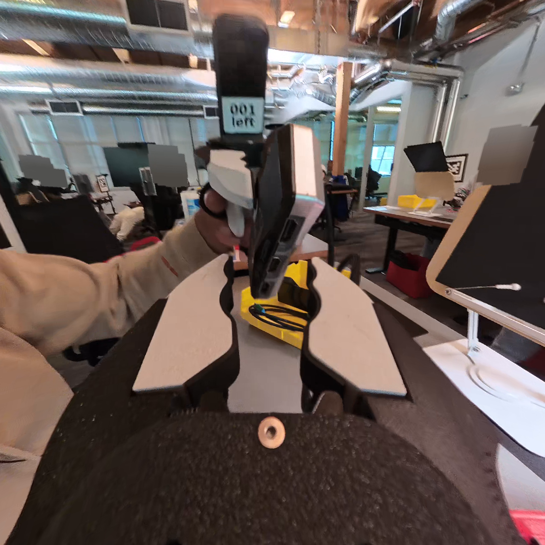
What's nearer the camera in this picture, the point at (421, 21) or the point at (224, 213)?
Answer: The point at (224, 213).
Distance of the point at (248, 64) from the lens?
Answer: About 18.9 cm.
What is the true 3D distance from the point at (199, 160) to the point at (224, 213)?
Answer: About 5.6 cm.
